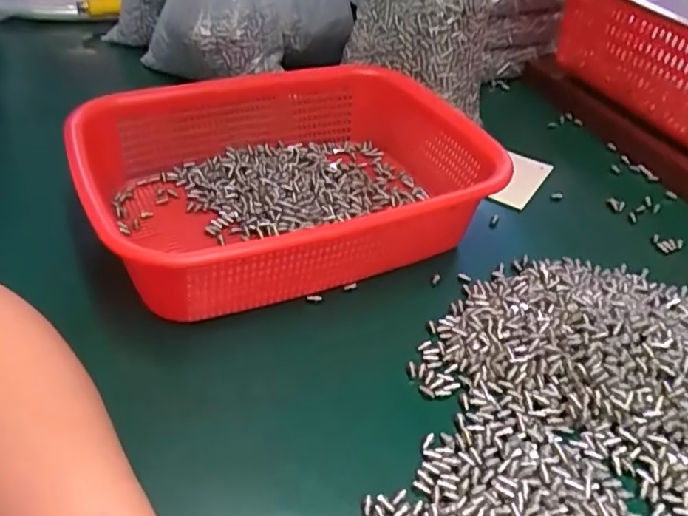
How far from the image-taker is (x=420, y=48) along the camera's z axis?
569mm

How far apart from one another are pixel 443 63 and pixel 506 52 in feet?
0.51

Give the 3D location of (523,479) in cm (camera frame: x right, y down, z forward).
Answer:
(9.1, 11.3, 30.7)

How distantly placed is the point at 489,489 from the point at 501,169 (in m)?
0.21

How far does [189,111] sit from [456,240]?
24.6 centimetres

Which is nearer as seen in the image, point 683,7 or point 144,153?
point 144,153

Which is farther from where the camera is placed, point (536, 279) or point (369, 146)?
point (369, 146)

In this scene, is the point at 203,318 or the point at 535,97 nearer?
the point at 203,318

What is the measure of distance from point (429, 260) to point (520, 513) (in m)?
0.19

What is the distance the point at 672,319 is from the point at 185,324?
1.020ft

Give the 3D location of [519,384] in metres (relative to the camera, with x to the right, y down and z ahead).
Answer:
(0.103, 0.075, 0.357)

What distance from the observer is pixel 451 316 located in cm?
39.6

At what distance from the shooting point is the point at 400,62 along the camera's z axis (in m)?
0.57

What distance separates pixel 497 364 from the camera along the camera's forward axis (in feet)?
1.20

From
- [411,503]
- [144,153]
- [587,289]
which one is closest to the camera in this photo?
[411,503]

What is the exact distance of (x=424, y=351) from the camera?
0.37 m

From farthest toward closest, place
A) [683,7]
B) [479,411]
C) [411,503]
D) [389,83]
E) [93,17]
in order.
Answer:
[93,17]
[683,7]
[389,83]
[479,411]
[411,503]

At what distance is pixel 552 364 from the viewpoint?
36.0cm

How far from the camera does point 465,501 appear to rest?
0.972ft

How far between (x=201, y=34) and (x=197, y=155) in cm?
17.3

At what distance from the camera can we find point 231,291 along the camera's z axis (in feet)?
1.18

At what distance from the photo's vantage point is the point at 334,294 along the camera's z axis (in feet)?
1.34

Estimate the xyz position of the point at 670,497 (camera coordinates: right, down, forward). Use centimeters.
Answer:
(16.7, 12.3, 31.5)
